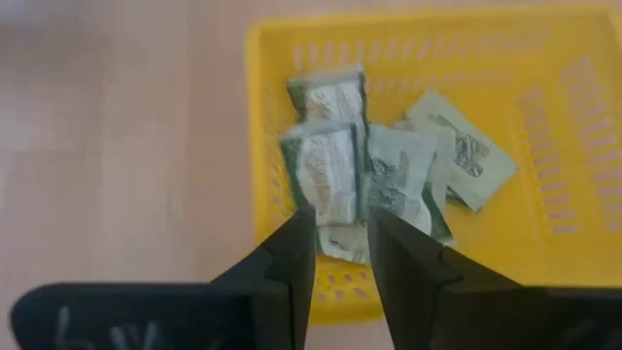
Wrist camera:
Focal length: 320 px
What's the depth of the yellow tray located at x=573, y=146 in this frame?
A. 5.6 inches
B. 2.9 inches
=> A
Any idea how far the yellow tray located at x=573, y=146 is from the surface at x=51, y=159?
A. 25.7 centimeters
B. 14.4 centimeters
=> A
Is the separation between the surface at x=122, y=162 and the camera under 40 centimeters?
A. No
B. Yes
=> B
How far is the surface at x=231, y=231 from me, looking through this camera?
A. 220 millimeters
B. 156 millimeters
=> B
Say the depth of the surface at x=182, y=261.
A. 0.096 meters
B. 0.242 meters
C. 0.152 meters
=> C
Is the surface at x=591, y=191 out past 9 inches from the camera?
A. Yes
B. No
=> B
